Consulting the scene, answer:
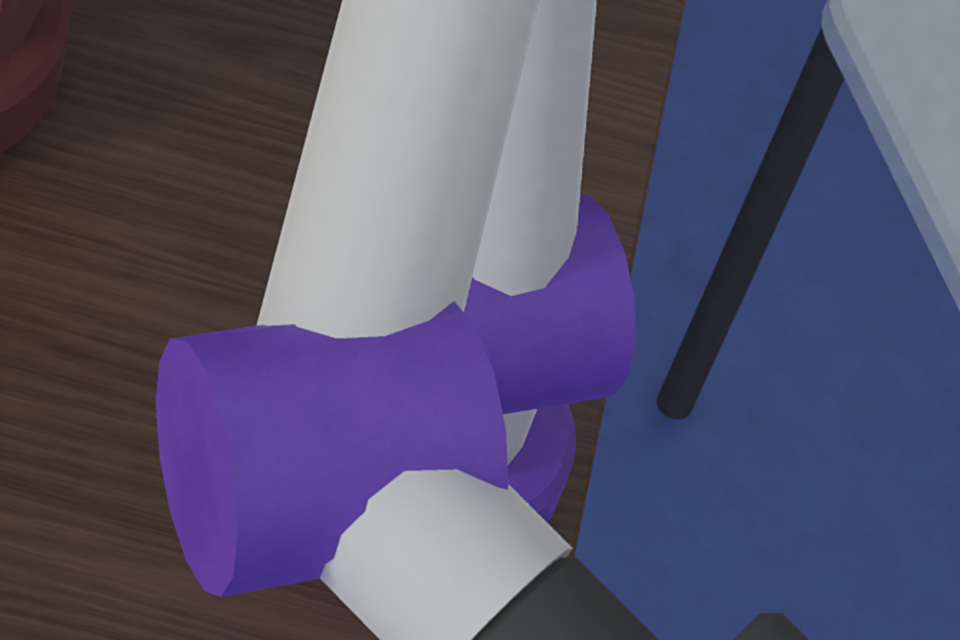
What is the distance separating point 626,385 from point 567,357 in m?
1.309

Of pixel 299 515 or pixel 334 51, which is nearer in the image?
pixel 299 515

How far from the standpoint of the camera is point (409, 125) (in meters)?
0.917

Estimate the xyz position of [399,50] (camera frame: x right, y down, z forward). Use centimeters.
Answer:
(-2.3, -7.8, 92.5)

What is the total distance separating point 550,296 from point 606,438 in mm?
1285

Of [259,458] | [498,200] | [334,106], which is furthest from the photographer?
[498,200]

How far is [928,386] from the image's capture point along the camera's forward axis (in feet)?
8.124

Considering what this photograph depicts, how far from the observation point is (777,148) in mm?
2161

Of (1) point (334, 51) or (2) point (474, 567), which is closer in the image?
(2) point (474, 567)

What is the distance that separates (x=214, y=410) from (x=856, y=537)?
5.080ft

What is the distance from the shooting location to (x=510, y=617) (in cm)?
87.8

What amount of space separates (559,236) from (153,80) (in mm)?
265

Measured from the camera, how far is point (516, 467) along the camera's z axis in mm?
1178

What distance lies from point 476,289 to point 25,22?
0.240m

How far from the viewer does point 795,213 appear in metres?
2.553

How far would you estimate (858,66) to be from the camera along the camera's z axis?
2.025m

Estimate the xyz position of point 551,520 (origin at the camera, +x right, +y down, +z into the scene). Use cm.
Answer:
(2.7, 7.6, 121.0)

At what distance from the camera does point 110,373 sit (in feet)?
3.961

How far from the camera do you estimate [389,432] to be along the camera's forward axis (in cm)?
88.3

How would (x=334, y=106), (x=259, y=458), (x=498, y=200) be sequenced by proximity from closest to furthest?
(x=259, y=458)
(x=334, y=106)
(x=498, y=200)

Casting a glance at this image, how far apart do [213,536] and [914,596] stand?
152.0 centimetres

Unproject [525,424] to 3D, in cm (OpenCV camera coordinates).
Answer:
(1.6, 3.8, 116.0)
